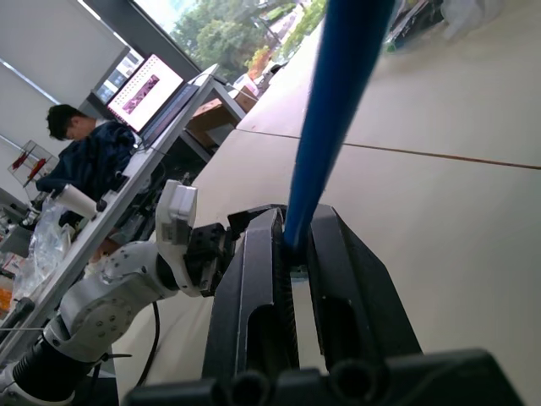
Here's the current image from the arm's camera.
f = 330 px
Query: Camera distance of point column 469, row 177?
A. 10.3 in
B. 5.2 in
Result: A
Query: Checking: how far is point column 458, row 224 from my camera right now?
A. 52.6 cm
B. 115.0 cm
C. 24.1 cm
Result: C
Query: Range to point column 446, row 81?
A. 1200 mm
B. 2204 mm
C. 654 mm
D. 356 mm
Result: D
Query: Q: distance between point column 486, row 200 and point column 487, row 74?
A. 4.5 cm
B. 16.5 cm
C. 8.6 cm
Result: B
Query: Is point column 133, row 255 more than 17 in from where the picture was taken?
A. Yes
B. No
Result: B
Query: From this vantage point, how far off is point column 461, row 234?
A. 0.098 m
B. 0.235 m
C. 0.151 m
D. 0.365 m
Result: B
